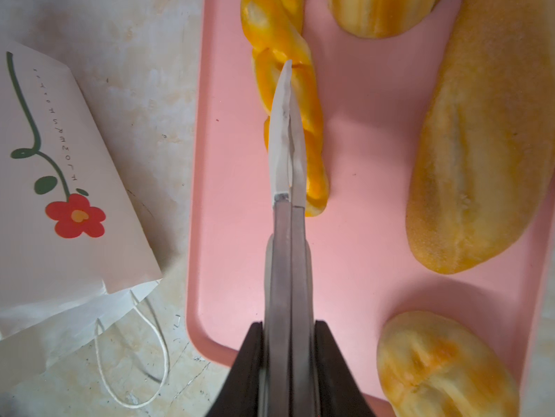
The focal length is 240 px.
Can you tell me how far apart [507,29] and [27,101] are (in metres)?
0.350

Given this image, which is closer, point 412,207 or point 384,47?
point 412,207

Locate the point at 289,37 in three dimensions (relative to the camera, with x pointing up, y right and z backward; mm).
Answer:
(117, 9, -170)

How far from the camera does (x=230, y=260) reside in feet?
0.752

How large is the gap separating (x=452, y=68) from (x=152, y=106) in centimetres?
26.2

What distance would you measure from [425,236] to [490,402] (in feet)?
0.294

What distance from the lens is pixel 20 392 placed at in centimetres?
36.3

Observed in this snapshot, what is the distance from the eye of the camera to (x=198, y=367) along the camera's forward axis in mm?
255

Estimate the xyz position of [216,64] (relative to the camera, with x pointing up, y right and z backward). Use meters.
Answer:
(0.125, -0.056, -0.219)

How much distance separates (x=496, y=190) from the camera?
0.394 feet

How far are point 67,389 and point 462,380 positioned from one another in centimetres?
45.0

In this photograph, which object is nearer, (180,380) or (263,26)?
(263,26)

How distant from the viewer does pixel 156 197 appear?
0.257 m

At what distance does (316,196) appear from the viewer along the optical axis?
174 millimetres

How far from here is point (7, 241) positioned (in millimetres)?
158

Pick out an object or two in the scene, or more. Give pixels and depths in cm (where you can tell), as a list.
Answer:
- braid (310,144)
- round bun (442,365): 14.0 cm
- pink tray (363,235): 18.8 cm
- long loaf (489,144): 11.9 cm

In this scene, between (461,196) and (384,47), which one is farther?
(384,47)

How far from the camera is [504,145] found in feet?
0.380
